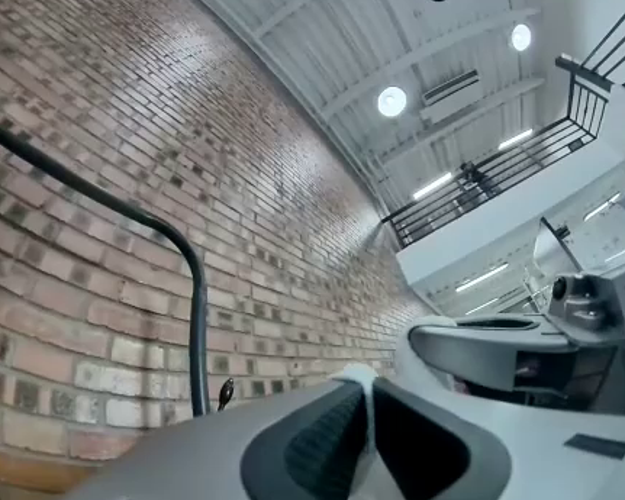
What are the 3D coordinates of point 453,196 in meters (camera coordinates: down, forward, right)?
(-1.034, 3.413, 2.518)

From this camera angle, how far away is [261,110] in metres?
1.75

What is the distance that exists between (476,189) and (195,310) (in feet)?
14.16

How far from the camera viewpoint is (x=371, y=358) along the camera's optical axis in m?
1.11

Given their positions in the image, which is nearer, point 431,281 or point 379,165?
point 431,281

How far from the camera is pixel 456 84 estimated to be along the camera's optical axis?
3.48m

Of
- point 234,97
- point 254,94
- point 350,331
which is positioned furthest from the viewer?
point 254,94

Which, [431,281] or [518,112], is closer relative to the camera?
[431,281]

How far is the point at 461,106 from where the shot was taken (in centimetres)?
383.4

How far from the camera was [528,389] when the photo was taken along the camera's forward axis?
0.07 m

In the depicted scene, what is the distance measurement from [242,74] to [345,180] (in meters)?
1.91

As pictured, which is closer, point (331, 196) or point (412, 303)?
point (331, 196)

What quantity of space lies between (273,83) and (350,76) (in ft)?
6.28

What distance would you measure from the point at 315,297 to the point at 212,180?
26.37 inches

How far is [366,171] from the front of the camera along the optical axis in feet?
16.65

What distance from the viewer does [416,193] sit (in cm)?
581.2

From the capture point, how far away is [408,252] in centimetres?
338.8

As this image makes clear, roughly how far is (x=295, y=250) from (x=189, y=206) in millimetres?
526

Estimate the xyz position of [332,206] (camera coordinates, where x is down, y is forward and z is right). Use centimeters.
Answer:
(-39.8, 198.1, 17.7)

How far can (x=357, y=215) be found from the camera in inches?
103.07

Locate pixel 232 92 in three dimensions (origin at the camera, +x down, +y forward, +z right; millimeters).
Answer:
(-1149, 1444, -632)

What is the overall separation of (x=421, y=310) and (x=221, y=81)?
3622 mm

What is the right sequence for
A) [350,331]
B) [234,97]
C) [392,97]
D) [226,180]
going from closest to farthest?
[226,180]
[350,331]
[234,97]
[392,97]
